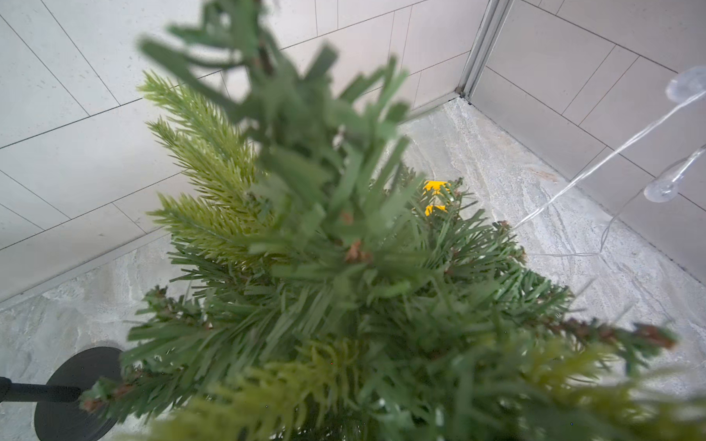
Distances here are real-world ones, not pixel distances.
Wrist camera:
Length of the straight line joining the spot at column 614, row 12 and the spot at column 359, row 36? approximately 40.4 centimetres
From the viewpoint of this shot, is the spot at column 448, row 399 under 4 centimetres away? Answer yes or no. no
Who's farther from the camera here, the spot at column 359, row 36 or the spot at column 542, row 60? the spot at column 542, row 60
Nearer to camera: the spot at column 533, row 66, or the spot at column 608, row 226? the spot at column 608, row 226
At what distance from the camera does the spot at column 614, row 12 appear? approximately 46.1 centimetres
how far away is the spot at column 535, row 210 from the camera in this shot approximately 49.5 centimetres
Find the distance between the spot at column 533, row 66 and the spot at column 542, row 60. approximately 1.6 centimetres
